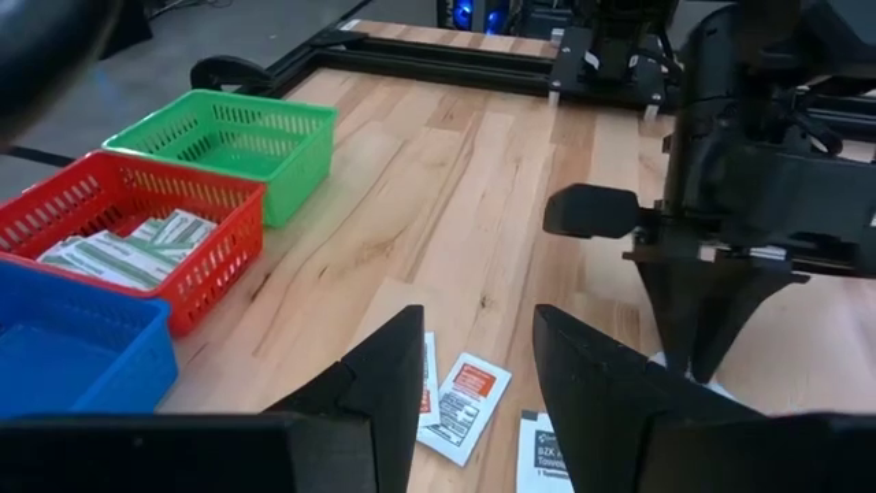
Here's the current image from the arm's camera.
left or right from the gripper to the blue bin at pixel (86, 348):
left
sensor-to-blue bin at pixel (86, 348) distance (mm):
268
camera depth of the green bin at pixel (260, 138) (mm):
418
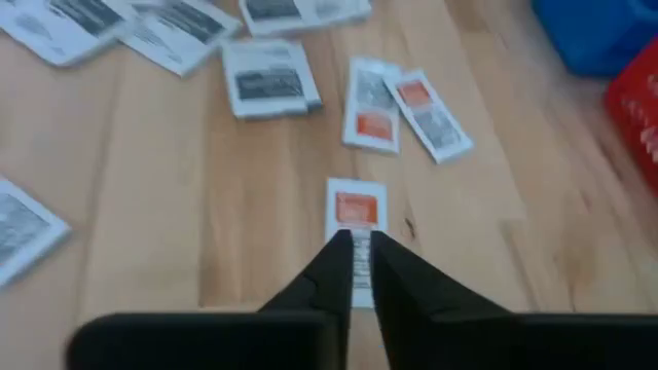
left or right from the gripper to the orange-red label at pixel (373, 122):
right
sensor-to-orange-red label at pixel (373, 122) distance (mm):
196
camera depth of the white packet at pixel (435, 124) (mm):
204
